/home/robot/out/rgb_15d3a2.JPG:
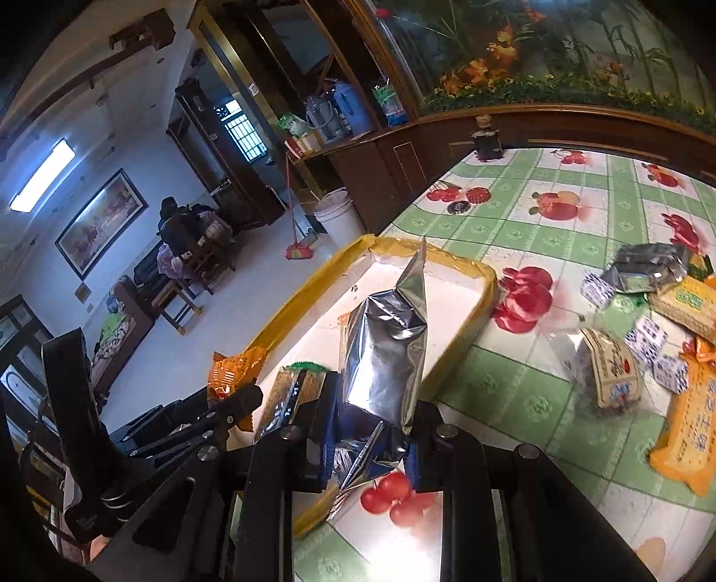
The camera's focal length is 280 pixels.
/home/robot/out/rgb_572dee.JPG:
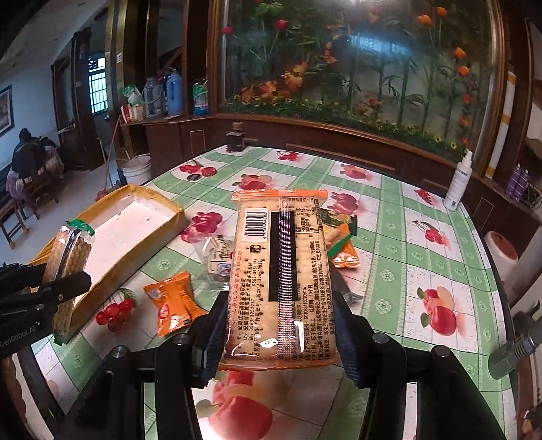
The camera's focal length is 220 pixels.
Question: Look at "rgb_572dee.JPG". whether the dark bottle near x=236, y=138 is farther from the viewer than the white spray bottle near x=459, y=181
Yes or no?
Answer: Yes.

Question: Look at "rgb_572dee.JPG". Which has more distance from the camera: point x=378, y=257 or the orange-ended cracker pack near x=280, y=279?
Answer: Point x=378, y=257.

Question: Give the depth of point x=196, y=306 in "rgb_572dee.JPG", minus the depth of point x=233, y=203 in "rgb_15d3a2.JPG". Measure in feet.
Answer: -11.1 feet.

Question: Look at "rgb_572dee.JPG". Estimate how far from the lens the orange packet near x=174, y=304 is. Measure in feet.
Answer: ~0.7 feet.

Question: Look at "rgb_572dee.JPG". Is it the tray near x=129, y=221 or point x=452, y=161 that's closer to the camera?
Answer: The tray near x=129, y=221.

